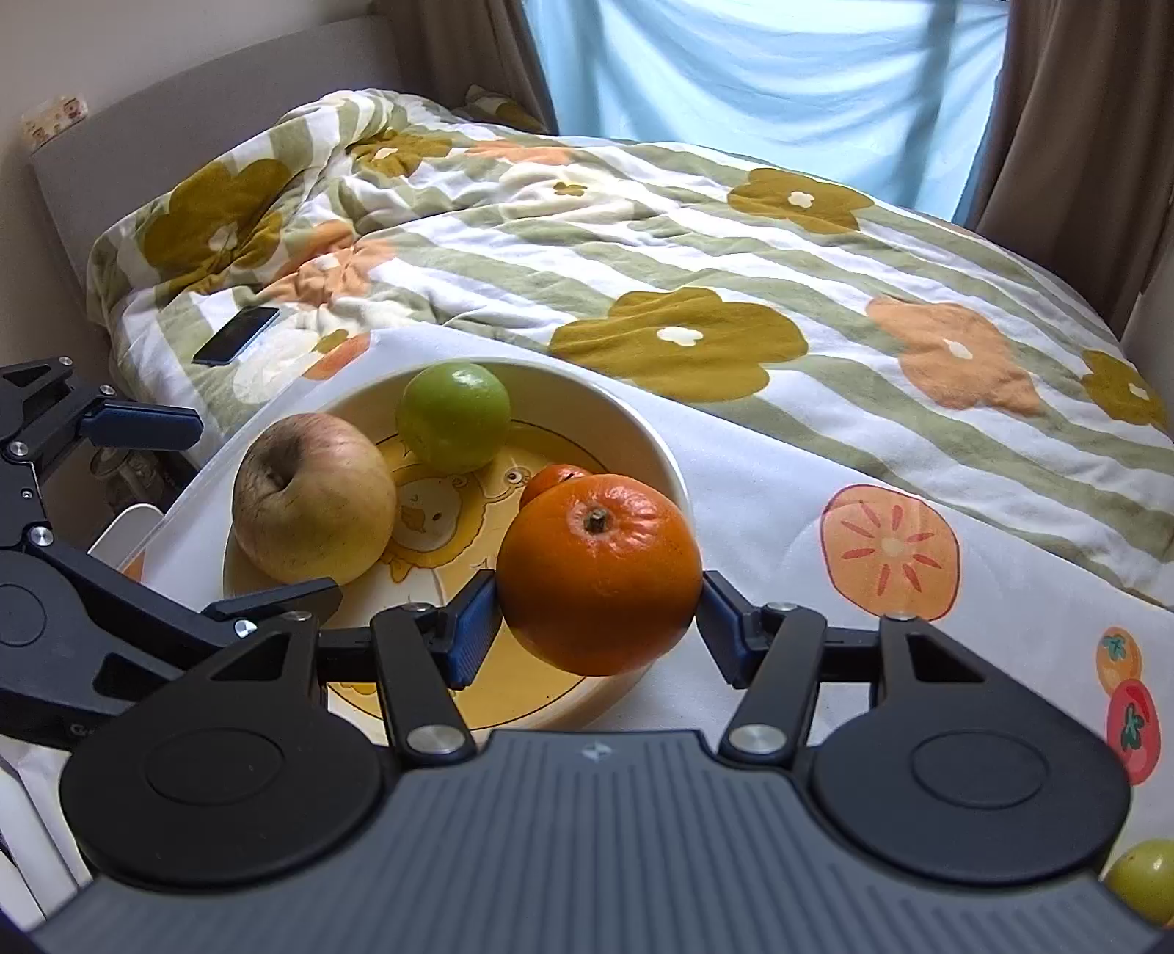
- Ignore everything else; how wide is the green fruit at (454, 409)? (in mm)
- 51 millimeters.
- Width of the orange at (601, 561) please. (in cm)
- 4.8 centimeters.
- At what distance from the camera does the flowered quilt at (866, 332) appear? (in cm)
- 64.3 centimeters.
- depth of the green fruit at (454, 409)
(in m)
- 0.231 meters.
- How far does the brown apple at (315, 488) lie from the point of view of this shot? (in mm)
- 178 millimeters.
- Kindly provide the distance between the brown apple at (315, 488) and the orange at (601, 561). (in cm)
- 11.9 centimeters.
